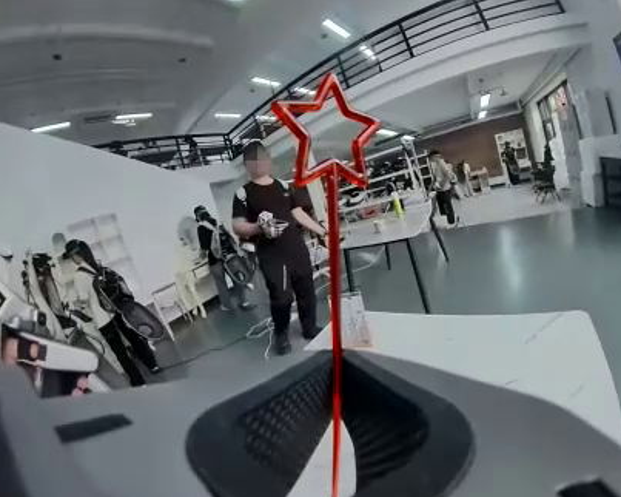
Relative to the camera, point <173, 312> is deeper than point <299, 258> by 1.8 metres.
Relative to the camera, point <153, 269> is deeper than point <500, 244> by 1.1 metres.
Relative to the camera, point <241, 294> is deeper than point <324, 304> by 1.0 metres.
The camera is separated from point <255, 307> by 3.2 metres.
